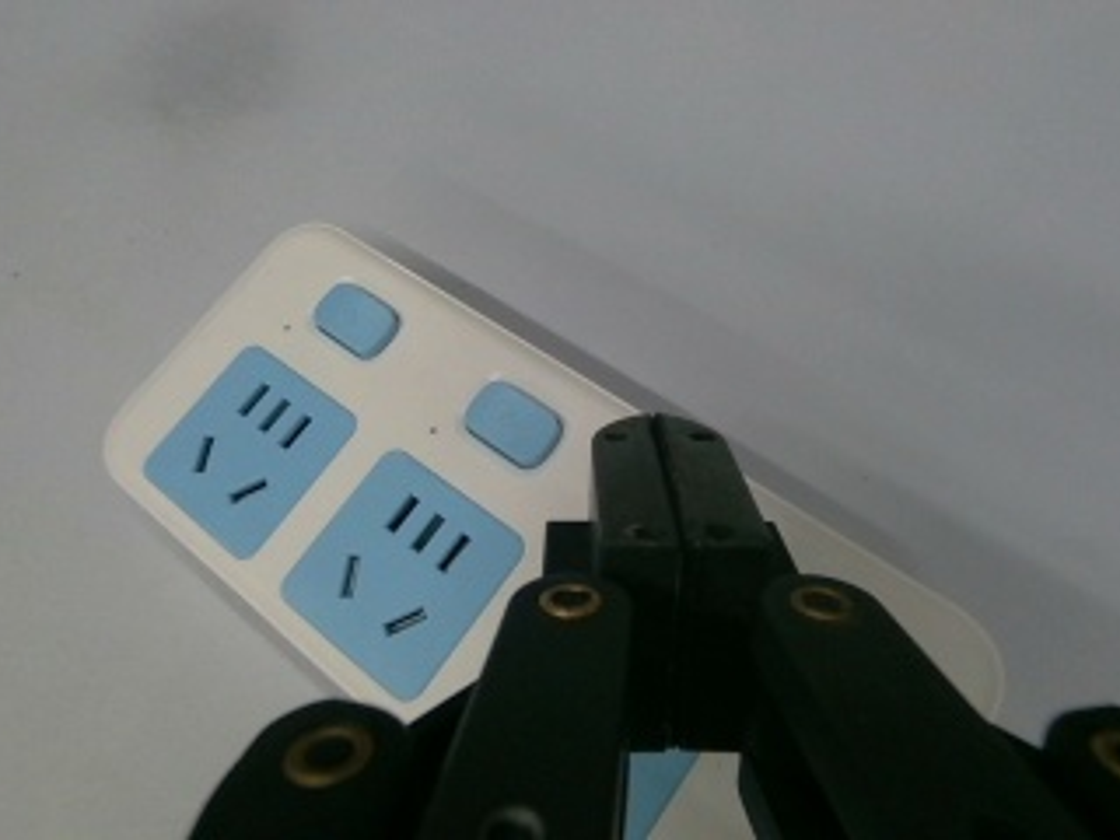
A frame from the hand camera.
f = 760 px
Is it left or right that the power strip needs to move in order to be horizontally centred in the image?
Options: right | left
right
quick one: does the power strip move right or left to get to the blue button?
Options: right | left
right
